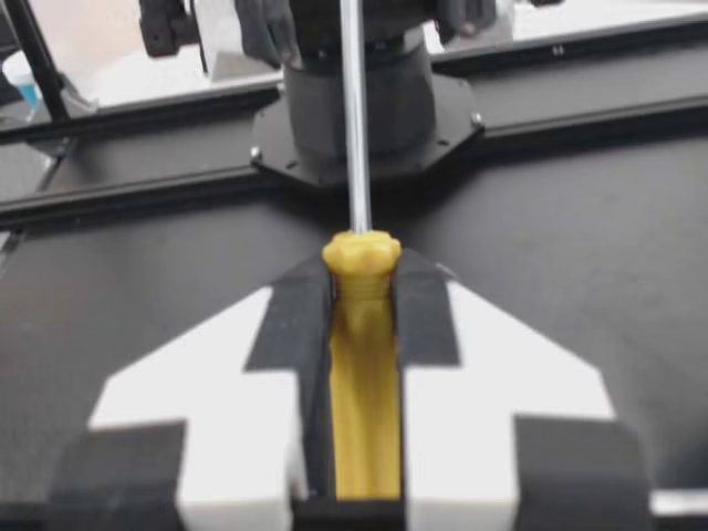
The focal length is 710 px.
Query: Is pixel (480, 61) more remote from the camera than pixel (628, 358)? Reply YES or NO.
Result: YES
Query: Find the distance between pixel (480, 61) and pixel (59, 272).
Result: about 47.2 cm
Query: Could you estimate how far pixel (59, 272) is from the camera?
Result: about 55.8 cm
Query: Please identify which of pixel (19, 410) and pixel (377, 178) is nearest the camera.
Result: pixel (19, 410)
